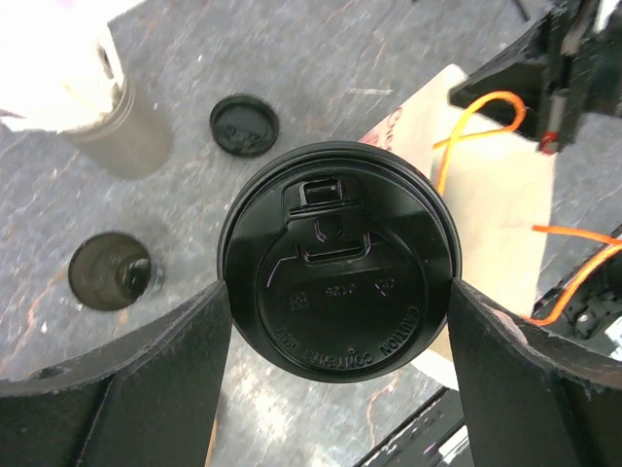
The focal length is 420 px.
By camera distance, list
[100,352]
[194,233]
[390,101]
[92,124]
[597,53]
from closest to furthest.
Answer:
[100,352] < [597,53] < [92,124] < [194,233] < [390,101]

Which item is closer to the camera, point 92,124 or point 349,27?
point 92,124

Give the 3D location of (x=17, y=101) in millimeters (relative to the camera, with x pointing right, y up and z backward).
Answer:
(-249, 112, -376)

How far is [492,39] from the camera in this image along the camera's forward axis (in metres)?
0.64

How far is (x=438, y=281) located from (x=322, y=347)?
4.7 cm

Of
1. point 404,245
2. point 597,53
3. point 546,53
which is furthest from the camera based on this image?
point 546,53

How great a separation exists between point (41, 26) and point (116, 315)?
337 mm

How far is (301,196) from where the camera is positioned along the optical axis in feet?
0.45

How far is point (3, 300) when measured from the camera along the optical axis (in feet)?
1.85

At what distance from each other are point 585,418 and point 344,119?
0.59 metres

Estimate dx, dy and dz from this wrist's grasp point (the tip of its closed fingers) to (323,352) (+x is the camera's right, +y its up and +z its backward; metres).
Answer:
(-0.006, -0.023, -0.001)

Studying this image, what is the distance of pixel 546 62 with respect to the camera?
0.24 m

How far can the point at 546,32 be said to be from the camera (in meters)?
0.23

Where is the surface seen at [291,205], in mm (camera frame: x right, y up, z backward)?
(-6, 9, -138)

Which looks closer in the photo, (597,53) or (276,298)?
(276,298)

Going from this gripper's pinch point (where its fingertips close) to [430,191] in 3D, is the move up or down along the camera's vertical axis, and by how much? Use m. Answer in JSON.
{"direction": "up", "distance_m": 0.033}

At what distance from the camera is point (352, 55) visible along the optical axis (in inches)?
24.87

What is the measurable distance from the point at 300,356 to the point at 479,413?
0.07 meters

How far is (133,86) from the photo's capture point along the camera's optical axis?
472 millimetres

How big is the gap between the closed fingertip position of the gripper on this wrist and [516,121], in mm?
224

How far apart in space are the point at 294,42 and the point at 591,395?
659 mm

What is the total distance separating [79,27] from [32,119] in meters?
0.09

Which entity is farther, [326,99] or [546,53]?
[326,99]

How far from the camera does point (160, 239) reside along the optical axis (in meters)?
0.58

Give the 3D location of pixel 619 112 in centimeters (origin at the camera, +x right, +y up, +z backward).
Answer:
(18.2, 7.1, -23.2)

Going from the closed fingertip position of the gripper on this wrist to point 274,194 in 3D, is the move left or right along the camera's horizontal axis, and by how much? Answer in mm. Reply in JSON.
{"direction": "left", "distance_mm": 22}

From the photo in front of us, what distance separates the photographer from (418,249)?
139mm
